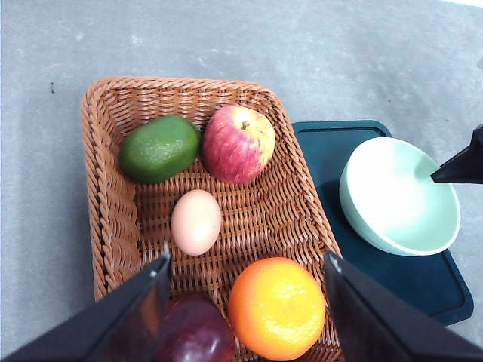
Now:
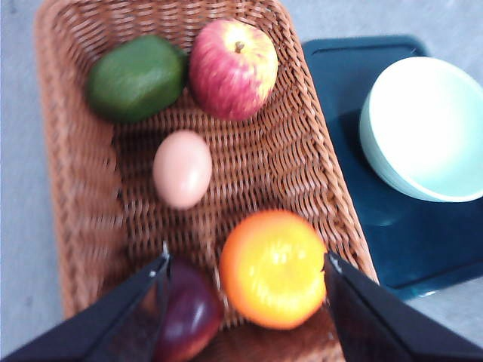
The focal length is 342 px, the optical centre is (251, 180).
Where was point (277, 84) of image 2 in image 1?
[273, 155]
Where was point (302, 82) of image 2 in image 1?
[294, 153]
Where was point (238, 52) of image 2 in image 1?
[244, 129]
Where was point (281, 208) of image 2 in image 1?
[279, 257]
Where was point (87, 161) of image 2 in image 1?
[117, 212]
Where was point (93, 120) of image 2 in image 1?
[122, 179]
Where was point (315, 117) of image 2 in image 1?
[306, 181]
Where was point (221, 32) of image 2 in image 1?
[231, 114]
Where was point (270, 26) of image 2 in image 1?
[266, 111]
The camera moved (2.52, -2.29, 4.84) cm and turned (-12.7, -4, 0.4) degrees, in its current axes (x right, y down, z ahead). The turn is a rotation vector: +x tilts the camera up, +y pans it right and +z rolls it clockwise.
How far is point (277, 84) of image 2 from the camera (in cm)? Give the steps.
In image 1: (273, 155)
Lens distortion: small
Corrected for the turn = (273, 155) rotated by (12.7, 4, -0.4) degrees = (298, 75)
Disparity in x = 298 - 277 = 21 px
Pixels from centre = 298 - 251 = 47 px
Depth = (focal length * move right - pixels from centre * move ahead) / disparity = (342 * 2.52 - 47 * 4.84) / 21 = (861.84 - 227.48) / 21 = 634.36 / 21 = 30.2 cm
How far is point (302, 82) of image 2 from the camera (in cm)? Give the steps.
In image 1: (294, 153)
Lens distortion: small
Corrected for the turn = (294, 153) rotated by (12.7, 4, -0.4) degrees = (321, 73)
Disparity in x = 321 - 302 = 19 px
Pixels from centre = 321 - 251 = 70 px
Depth = (focal length * move right - pixels from centre * move ahead) / disparity = (342 * 2.52 - 70 * 4.84) / 19 = (861.84 - 338.8) / 19 = 523.04 / 19 = 27.5 cm
